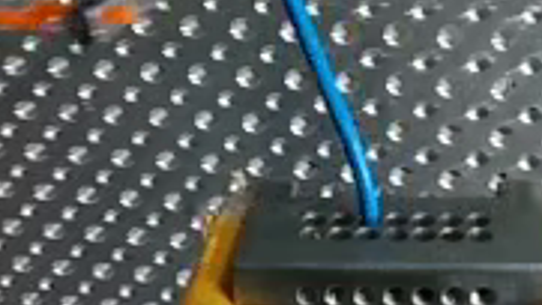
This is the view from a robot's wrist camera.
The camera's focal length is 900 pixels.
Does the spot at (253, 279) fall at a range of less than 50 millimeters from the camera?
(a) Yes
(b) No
(b) No

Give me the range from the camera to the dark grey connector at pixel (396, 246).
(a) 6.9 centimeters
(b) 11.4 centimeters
(b) 11.4 centimeters

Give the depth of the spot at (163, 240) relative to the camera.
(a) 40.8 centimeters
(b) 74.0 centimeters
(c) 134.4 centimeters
(a) 40.8 centimeters

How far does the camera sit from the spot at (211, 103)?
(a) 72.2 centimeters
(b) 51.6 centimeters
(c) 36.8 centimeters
(c) 36.8 centimeters

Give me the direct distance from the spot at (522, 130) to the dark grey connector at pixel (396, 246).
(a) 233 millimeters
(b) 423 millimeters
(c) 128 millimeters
(a) 233 millimeters

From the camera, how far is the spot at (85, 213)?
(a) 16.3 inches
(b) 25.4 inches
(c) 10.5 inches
(a) 16.3 inches

